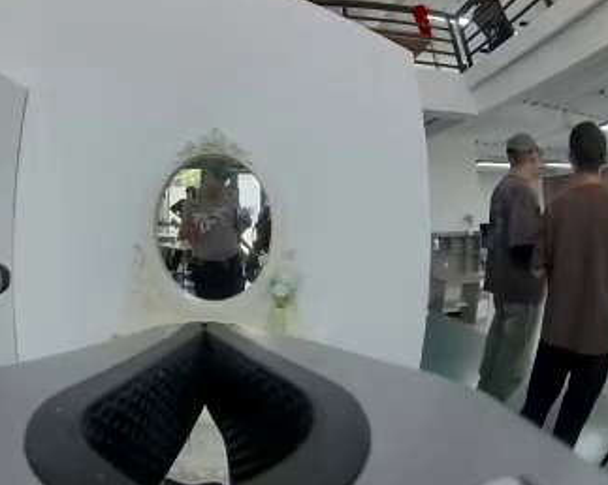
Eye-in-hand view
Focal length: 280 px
Are the camera and point (407, 79) separated by more than 70 in? Reply YES or NO.
NO
Give the depth of point (456, 96) relative to the camera. Answer in a sentence.
The estimated depth of point (456, 96) from the camera is 102.4 in.
How far is point (456, 96) away from point (407, 79)? Answer in a sentence.
distance from point (456, 96) to point (407, 79) is roughly 73.4 in
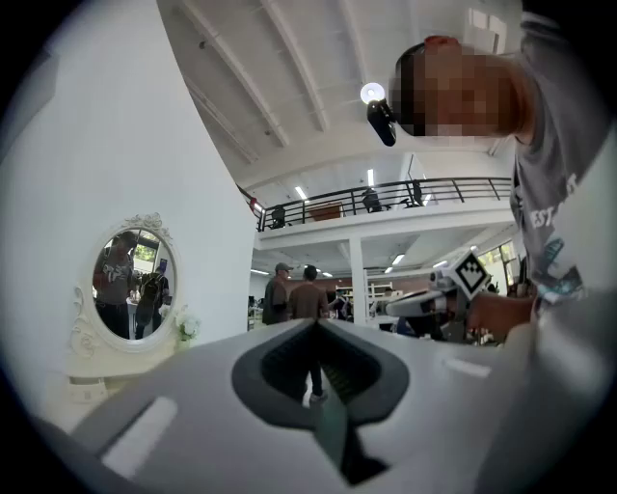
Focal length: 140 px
Are the camera and point (296, 168) separated by more than 80 in? Reply YES or NO.
YES
Give the depth of point (218, 224) relative to the camera. Answer in a sentence.
The estimated depth of point (218, 224) from the camera is 40.4 in.
How far is point (206, 268) away from point (296, 168)? Answer in a sentence.
distance from point (206, 268) to point (296, 168) is roughly 153.9 in
